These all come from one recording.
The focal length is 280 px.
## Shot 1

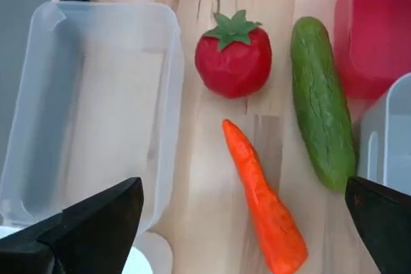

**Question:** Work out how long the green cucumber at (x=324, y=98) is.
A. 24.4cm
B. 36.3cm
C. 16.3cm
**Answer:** C.

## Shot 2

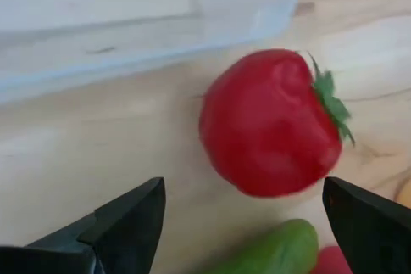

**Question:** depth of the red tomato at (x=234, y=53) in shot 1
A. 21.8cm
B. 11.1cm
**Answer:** A.

